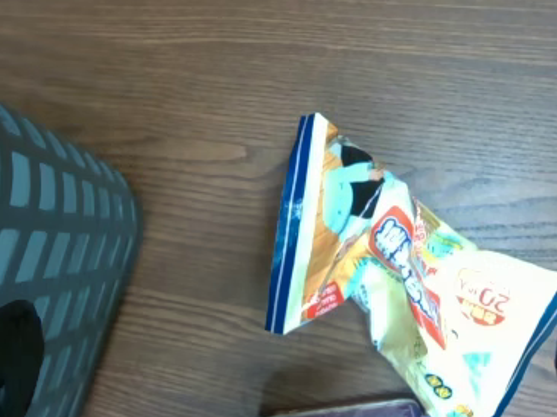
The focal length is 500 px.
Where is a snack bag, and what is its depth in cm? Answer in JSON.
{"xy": [466, 306], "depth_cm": 31.5}
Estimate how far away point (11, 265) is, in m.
0.220
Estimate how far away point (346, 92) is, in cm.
39.6
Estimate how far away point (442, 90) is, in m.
0.385
